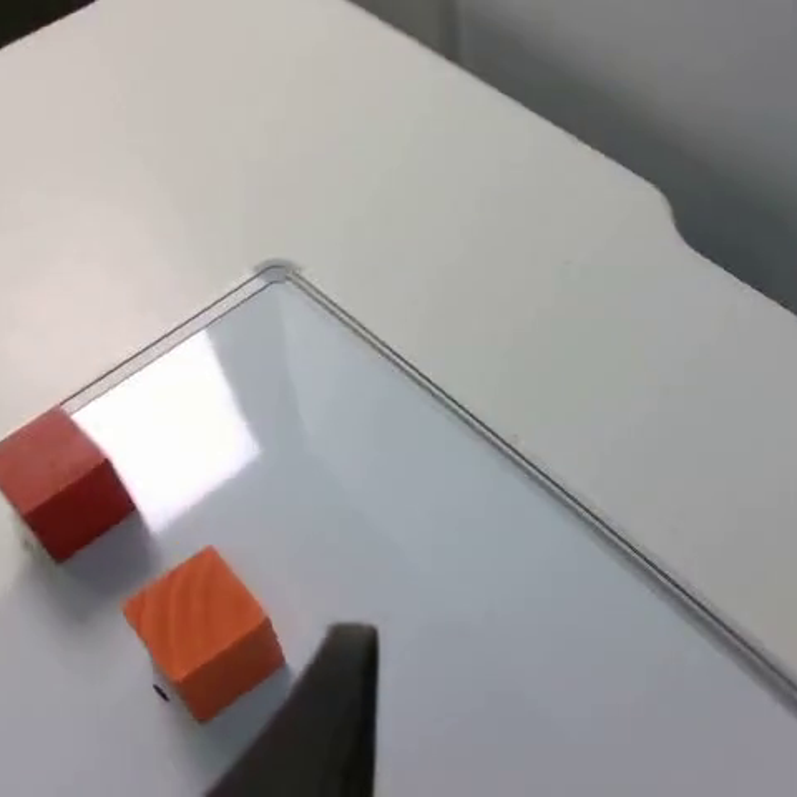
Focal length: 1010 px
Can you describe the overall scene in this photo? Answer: A red block and an orange wooden block sit on a glossy, light-coloured board or tray with a clear-looking rim, which rests on a white table. A bright patch of light reflects off the shiny surface, and a dark gripper finger reaches in from the bottom edge.
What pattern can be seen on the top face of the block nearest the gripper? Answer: It has curved wood grain lines.
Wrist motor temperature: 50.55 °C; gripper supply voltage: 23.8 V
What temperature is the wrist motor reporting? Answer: The wrist motor is reporting 50.55 °C.
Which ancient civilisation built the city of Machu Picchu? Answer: The Inca
Tell me the width of the orange cube at (205, 633) in the real world. Measure in inches. Return JSON. Answer: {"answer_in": 2.0}
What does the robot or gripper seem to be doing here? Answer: It seems to be reaching in to pick up or move one of the small coloured blocks.
